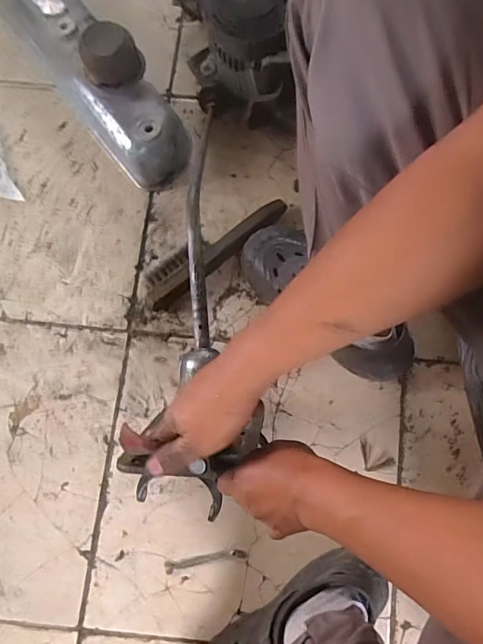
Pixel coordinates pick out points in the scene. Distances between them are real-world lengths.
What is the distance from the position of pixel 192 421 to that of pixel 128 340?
346 mm

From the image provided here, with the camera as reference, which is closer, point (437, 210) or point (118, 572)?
point (437, 210)

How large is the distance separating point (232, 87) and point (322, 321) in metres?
0.548

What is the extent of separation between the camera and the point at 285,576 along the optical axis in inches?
22.59

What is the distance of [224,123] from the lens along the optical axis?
793 millimetres

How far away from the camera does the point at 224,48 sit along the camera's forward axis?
0.670 metres

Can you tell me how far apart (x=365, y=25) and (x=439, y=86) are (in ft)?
0.185

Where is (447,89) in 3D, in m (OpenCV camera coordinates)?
(0.128, -0.141, 0.287)

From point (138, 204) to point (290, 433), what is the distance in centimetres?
41.5

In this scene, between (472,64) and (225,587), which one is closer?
(472,64)

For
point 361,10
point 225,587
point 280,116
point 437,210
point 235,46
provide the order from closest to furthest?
point 437,210 < point 361,10 < point 225,587 < point 235,46 < point 280,116

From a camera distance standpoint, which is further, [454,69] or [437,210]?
[454,69]

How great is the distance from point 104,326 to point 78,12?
1.538 ft

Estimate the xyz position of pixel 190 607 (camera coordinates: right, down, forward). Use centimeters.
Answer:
(-6.5, 37.3, 57.6)

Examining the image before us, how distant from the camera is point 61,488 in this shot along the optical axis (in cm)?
64.0

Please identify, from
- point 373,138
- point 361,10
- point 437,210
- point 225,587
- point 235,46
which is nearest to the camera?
point 437,210

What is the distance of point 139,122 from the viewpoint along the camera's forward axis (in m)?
0.693

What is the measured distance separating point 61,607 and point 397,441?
1.634ft

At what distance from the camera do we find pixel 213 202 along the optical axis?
2.420ft

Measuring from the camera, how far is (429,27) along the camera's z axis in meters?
0.280

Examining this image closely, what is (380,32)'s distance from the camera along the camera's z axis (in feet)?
0.936

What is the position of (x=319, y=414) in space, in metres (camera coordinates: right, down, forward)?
(0.112, 0.133, 0.638)

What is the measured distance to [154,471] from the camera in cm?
39.5
